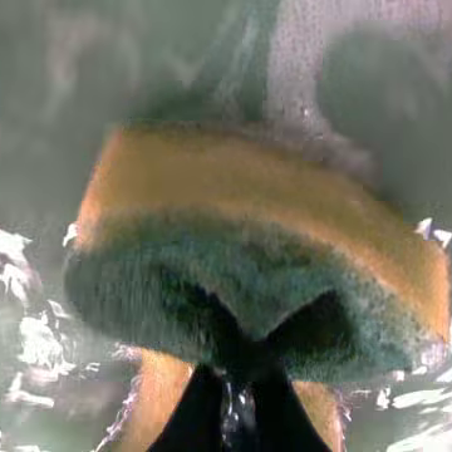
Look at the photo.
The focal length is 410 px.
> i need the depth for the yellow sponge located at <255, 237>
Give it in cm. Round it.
7 centimetres
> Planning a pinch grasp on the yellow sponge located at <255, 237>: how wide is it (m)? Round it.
0.04 metres
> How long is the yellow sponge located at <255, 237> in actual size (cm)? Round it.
8 centimetres
